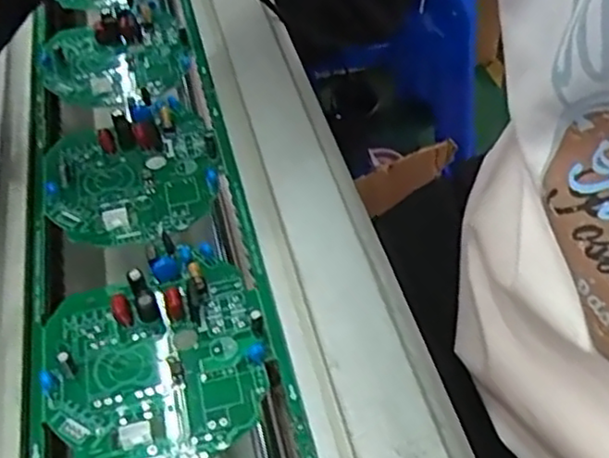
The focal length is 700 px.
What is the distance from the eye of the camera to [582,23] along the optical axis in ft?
0.795

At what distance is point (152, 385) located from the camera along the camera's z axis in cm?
25.8

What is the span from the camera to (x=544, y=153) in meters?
0.283

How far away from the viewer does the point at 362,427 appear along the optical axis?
0.758ft

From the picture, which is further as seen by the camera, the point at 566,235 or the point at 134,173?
the point at 134,173

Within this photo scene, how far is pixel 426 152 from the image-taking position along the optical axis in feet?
3.341

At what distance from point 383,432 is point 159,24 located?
0.954 ft

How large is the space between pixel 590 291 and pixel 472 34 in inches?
34.35

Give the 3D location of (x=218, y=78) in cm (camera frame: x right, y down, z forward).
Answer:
(-4.6, -8.1, 37.6)

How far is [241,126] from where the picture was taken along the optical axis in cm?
34.8

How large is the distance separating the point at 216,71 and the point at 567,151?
0.192 metres

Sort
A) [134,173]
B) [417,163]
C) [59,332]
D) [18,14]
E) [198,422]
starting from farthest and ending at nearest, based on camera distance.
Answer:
[417,163], [134,173], [18,14], [59,332], [198,422]

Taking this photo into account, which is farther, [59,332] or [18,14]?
[18,14]

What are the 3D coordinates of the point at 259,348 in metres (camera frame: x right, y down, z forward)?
(-0.017, 0.044, 0.259)

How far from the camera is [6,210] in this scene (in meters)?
0.301

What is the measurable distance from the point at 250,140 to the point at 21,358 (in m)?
0.145

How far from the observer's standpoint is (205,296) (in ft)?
0.924

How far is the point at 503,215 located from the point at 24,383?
0.720 feet

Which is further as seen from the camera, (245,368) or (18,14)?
(18,14)

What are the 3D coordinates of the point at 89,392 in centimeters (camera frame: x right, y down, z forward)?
(-7.8, 5.9, 25.4)

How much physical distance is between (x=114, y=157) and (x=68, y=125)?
0.102m

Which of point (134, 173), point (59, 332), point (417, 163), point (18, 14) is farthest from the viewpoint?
point (417, 163)

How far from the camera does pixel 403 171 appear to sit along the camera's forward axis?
1008mm
